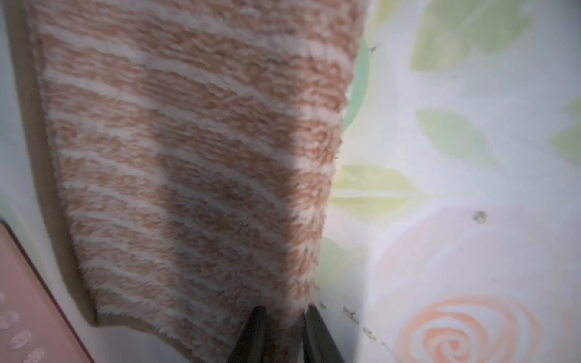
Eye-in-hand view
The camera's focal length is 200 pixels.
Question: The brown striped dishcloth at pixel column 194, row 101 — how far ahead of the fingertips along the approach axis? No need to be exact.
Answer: around 1cm

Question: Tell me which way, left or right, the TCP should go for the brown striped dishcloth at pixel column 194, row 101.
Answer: left

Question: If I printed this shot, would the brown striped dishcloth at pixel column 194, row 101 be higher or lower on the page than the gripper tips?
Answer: higher

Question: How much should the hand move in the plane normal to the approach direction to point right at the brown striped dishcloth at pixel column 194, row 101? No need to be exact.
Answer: left: 3cm and up: 8cm

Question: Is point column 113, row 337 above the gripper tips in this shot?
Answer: no

